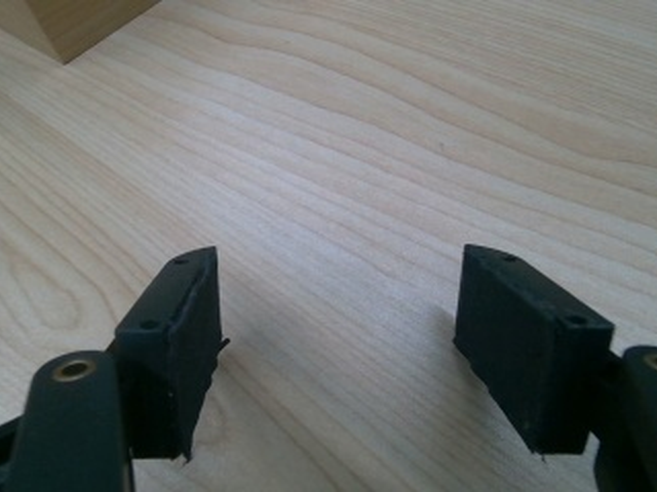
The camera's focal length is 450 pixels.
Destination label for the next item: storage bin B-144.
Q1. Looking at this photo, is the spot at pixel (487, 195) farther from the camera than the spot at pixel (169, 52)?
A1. No

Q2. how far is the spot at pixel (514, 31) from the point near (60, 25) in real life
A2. 0.169 meters

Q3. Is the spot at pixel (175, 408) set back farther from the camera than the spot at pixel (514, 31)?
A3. No

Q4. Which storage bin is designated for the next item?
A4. B-144

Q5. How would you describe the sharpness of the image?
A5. Slightly soft and grainy

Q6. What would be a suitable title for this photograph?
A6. Open Gripper Above a Wooden Surface

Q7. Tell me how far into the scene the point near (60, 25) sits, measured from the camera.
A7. 0.159 meters

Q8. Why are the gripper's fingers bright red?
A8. The gripper's fingers are not bright red; they are black.

